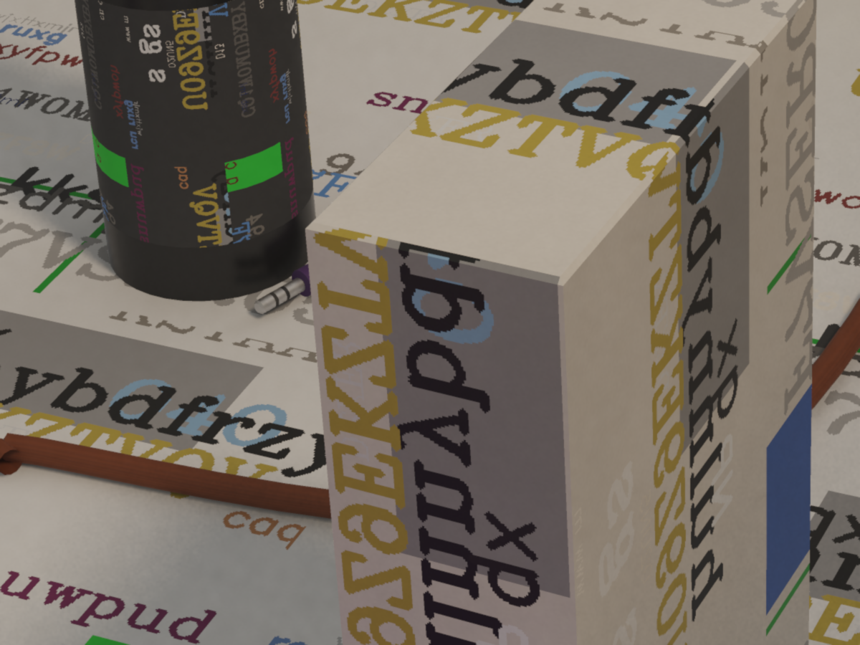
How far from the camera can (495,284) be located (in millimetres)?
419

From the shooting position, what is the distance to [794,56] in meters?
0.479

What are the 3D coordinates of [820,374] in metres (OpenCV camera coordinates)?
(0.086, 0.011, 0.693)

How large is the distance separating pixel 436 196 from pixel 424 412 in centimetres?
3.0

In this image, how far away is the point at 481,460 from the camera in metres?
0.437

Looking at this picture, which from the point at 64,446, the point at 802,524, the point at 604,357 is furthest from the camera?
the point at 64,446

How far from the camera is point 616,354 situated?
1.433 feet

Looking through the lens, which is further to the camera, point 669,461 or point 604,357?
point 669,461

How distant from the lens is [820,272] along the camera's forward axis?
73.9 centimetres

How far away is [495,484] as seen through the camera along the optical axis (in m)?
0.438

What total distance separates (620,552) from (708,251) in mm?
46

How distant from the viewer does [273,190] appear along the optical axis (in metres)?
0.736

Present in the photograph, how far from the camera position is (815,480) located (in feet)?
2.199

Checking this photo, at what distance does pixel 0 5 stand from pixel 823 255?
0.263 meters

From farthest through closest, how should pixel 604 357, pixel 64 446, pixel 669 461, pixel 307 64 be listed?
1. pixel 307 64
2. pixel 64 446
3. pixel 669 461
4. pixel 604 357

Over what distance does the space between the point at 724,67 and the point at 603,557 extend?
0.244ft

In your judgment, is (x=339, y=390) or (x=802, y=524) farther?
(x=802, y=524)

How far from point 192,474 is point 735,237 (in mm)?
229

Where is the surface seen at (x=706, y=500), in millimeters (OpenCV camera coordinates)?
(43, 28, 485)

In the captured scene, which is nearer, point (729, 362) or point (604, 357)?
point (604, 357)

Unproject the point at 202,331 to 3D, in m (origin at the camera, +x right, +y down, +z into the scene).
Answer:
(-0.053, 0.002, 0.733)

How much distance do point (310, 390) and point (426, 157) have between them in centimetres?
27.1

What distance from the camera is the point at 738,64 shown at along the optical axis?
1.511 ft
